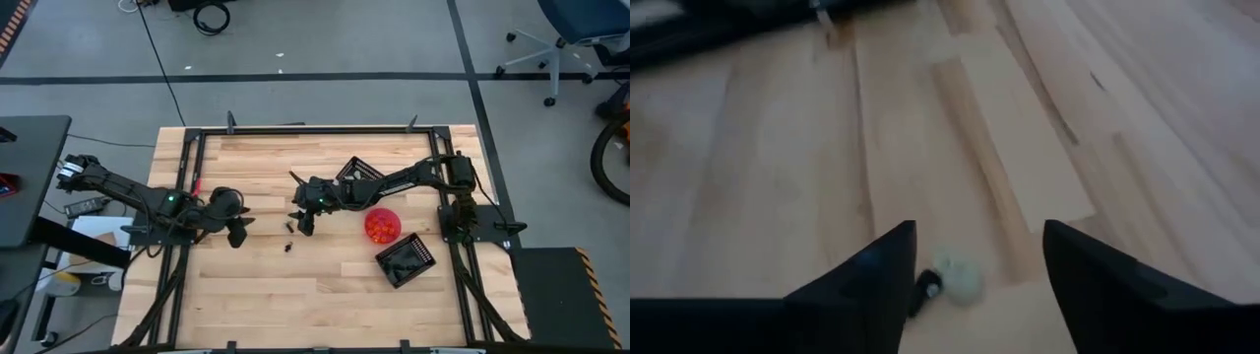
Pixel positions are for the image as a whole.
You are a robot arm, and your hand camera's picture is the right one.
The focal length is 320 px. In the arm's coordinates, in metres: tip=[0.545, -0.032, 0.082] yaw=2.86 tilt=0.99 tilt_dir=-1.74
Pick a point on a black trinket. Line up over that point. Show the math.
Black trinket: pixel (925, 285)
Where the gripper would land: (990, 297)
Error right in the picture ≈ -0.034 m
Error up in the picture ≈ 0.005 m
Picture right, in the arm's axes = (cos(yaw), sin(yaw)) = (cos(2.86), sin(2.86)) = (-0.961, 0.278)
Picture up, in the arm's axes = (-sin(yaw), cos(yaw)) = (-0.278, -0.961)
Move = error right × picture right + error up × picture up = -0.034 × (-0.961, 0.278) + 0.005 × (-0.278, -0.961) = (0.031, -0.014) m
Goal = tip + move = (0.545, -0.032) + (0.031, -0.014) = (0.576, -0.046) m
Length of the move = √(0.031² + (-0.014)²) = 0.034 m
Lined up before moving (within 0.02 m)? 0.034 ≥ 0.02, so no
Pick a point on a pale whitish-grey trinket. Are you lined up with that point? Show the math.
Pale whitish-grey trinket: pixel (960, 277)
Where the gripper would land: (990, 297)
Error right in the picture ≈ -0.014 m
Error up in the picture ≈ 0.006 m
Picture right, in the arm's axes = (cos(yaw), sin(yaw)) = (cos(2.86), sin(2.86)) = (-0.961, 0.278)
Picture up, in the arm's axes = (-sin(yaw), cos(yaw)) = (-0.278, -0.961)
Move = error right × picture right + error up × picture up = -0.014 × (-0.961, 0.278) + 0.006 × (-0.278, -0.961) = (0.012, -0.010) m
Goal = tip + move = (0.545, -0.032) + (0.012, -0.010) = (0.557, -0.042) m
Length of the move = √(0.012² + (-0.010)²) = 0.016 m
Lined up (within 0.02 m)? 0.016 < 0.02, so yes
